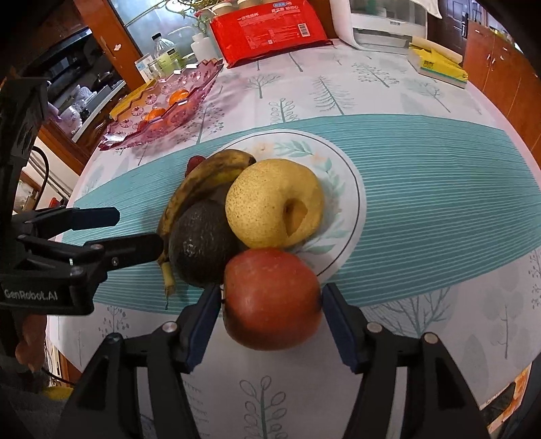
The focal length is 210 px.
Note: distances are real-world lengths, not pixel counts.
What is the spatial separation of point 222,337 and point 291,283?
0.09m

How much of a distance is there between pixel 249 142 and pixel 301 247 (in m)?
0.15

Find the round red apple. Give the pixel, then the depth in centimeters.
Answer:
(273, 299), 10.0 centimeters

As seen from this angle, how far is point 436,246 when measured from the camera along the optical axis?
5.56 inches

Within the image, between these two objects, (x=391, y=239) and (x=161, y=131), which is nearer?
(x=391, y=239)

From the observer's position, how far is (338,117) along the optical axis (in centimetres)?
23.1

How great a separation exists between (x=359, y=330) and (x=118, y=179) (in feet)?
1.37

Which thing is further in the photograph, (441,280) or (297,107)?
(297,107)

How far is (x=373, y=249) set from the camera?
156mm

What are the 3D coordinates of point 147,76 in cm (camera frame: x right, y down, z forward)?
(-44.3, -56.0, 48.1)

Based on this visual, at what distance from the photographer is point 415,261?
14.2 cm

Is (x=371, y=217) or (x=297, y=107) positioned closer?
(x=371, y=217)

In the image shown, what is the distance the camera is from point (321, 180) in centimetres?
19.5

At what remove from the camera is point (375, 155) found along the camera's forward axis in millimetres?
194

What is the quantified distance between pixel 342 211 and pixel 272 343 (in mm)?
126

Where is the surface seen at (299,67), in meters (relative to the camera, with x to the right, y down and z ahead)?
(0.059, -0.343, 0.325)

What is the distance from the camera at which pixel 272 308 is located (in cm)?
9.9

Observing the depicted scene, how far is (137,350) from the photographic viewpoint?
0.06 meters
